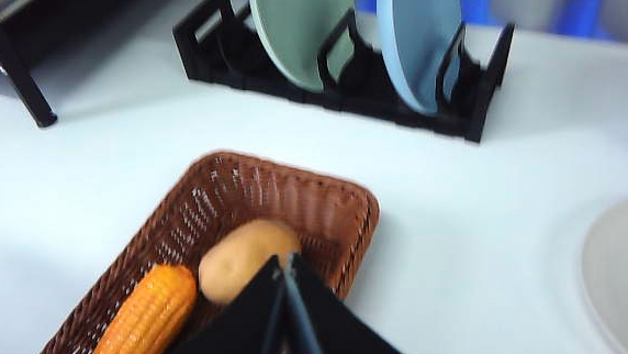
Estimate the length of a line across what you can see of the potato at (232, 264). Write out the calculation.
True size ≈ 8.7 cm
Edge pixels: (201, 286), (288, 226)
Size in the image = √((288 - 201)² + (286 - 226)²) = 106 px
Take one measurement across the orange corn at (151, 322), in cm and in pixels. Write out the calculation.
True size ≈ 4.9 cm
Edge pixels: (122, 304), (174, 337)
Size in the image = √((174 - 122)² + (337 - 304)²) = 62 px
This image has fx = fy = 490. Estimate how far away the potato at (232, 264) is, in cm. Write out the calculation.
Depth = focal length · true size / size in the image = 490 · 8.7 / 106 = 40.2 cm
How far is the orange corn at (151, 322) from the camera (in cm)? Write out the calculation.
Depth = focal length · true size / size in the image = 490 · 4.9 / 62 = 38.7 cm
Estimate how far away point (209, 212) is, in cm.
50.9
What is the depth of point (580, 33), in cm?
68.5
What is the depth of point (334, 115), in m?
0.633
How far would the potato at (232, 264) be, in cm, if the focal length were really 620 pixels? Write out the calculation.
Depth = focal length · true size / size in the image = 620 · 8.7 / 106 = 50.9 cm
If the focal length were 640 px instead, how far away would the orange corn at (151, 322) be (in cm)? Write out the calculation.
Depth = focal length · true size / size in the image = 640 · 4.9 / 62 = 50.6 cm
